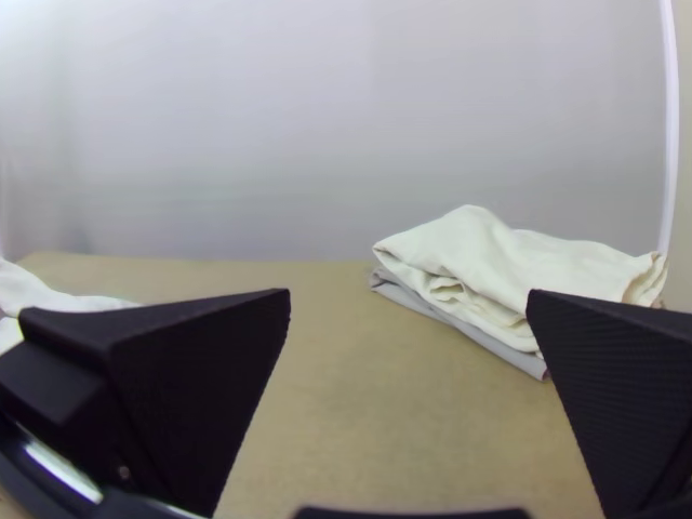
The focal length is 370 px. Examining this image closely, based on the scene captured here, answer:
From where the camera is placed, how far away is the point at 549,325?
86 mm

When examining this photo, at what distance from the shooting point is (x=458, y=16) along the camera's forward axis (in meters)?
0.500

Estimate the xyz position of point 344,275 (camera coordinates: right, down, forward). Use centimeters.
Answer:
(-0.3, 2.2, 53.2)

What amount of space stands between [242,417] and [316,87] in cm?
60.3

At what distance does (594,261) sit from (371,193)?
40.5 centimetres

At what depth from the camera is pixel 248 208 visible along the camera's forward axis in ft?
2.250

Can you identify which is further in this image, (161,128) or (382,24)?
(161,128)

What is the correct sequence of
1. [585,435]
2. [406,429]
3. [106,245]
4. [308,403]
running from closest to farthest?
1. [585,435]
2. [406,429]
3. [308,403]
4. [106,245]

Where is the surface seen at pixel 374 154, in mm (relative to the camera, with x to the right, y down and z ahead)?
(47, -178, 611)

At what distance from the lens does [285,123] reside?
0.619 meters

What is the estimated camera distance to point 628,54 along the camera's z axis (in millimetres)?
455

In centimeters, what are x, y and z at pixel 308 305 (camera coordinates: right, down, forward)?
(-4.6, 5.6, 45.1)

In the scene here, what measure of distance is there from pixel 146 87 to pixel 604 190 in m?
0.941

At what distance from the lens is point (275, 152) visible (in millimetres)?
641

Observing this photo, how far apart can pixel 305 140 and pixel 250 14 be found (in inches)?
10.42

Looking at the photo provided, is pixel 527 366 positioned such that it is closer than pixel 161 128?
Yes

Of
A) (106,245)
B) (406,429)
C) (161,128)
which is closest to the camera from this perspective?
(406,429)

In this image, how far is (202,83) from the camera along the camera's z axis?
0.617m

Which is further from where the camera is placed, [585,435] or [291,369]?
[291,369]

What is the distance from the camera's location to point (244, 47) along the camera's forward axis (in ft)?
1.899

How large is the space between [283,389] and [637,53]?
0.776m

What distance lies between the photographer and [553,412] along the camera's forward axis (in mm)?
231
